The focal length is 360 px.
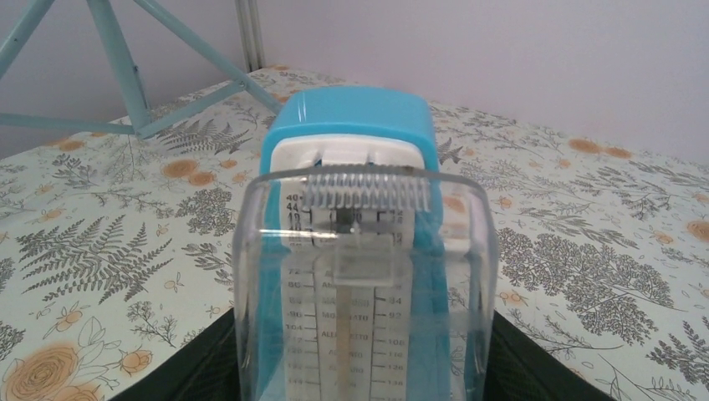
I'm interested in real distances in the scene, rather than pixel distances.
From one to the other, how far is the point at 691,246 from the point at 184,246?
46.8 centimetres

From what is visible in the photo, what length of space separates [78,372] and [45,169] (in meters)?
0.32

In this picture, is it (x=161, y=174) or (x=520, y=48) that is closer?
(x=161, y=174)

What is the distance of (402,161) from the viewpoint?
7.3cm

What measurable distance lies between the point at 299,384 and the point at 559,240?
33.6 centimetres

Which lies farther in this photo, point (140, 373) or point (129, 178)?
point (129, 178)

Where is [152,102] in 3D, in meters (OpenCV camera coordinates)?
(-0.356, -0.178, 0.624)

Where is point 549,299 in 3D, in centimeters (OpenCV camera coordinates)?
(15.3, 7.6, 28.2)

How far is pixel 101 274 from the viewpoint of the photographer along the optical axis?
30.0cm

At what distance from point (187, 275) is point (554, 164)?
16.89 inches

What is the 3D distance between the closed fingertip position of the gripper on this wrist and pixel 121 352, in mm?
231

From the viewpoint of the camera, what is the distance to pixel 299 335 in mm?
67

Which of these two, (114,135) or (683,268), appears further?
(114,135)

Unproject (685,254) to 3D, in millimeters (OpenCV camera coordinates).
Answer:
(299, 46, 323)

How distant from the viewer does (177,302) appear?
278 millimetres

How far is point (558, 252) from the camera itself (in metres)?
0.32

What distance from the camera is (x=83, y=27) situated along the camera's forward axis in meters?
0.51

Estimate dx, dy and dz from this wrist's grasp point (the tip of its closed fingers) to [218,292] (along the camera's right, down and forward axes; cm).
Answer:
(-11.2, 3.7, 19.1)

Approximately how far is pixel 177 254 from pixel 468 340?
0.31m

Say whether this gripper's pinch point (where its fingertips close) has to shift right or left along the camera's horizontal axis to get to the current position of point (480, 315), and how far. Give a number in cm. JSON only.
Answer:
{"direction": "right", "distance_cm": 2.1}

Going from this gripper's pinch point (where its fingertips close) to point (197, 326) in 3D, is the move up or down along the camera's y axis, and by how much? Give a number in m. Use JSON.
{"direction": "down", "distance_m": 0.056}

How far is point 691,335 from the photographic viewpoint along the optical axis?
10.13 inches

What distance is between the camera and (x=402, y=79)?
0.63 meters

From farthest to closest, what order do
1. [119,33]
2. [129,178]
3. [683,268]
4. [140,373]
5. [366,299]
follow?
[129,178]
[119,33]
[683,268]
[140,373]
[366,299]

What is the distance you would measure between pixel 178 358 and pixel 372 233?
0.134ft

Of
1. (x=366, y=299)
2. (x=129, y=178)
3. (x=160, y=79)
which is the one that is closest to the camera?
(x=366, y=299)

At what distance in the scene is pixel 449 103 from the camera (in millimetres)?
599
